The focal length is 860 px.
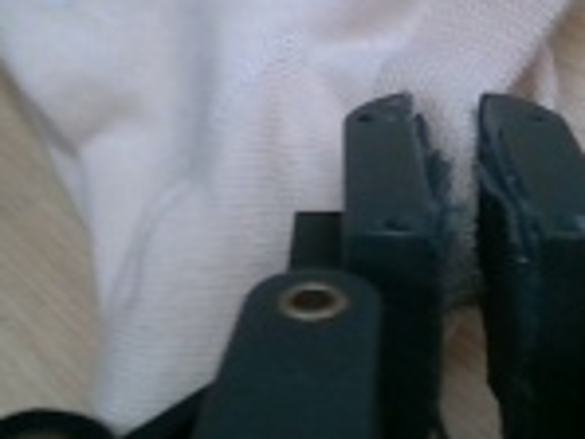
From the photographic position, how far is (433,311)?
0.253 feet

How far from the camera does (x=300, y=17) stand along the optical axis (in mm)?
107

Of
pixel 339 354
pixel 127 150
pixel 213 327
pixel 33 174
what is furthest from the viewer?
pixel 33 174

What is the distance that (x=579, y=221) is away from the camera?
0.07m

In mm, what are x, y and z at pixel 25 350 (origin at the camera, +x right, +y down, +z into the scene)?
(-39, 19, 135)

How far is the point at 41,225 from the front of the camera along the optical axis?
143 millimetres

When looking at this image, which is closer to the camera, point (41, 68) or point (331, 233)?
point (331, 233)

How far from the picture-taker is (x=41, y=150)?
14.8cm

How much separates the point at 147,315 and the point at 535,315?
4.7 centimetres

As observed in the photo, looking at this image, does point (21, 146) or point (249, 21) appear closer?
point (249, 21)

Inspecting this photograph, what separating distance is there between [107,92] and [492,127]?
5.8 centimetres

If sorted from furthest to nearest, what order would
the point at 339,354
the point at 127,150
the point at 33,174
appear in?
the point at 33,174, the point at 127,150, the point at 339,354

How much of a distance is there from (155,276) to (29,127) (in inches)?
2.36

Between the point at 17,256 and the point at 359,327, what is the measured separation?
8.9cm

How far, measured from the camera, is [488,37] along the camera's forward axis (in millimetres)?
102

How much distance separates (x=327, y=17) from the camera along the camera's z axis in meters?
0.11

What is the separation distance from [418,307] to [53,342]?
0.07m

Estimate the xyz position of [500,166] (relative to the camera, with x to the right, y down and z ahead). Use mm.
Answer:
(21, -5, 84)

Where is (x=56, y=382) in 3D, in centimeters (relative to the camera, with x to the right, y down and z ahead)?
(-3.4, 2.3, 13.1)

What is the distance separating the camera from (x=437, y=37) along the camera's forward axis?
10.3 centimetres

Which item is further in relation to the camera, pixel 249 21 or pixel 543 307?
pixel 249 21

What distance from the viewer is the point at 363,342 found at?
6.6 cm
